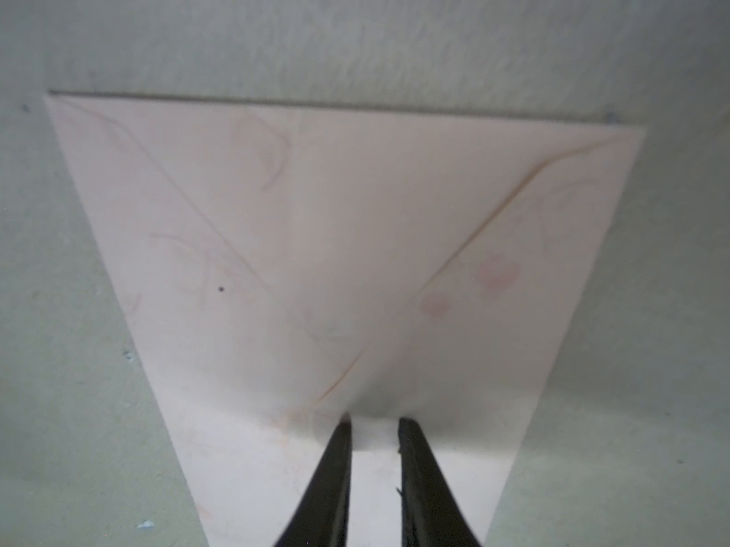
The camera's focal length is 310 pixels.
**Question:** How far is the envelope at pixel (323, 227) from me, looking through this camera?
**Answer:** 6.4 cm

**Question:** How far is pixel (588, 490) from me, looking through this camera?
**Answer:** 9.1 cm

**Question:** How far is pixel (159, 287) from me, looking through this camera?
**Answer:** 7.5 cm

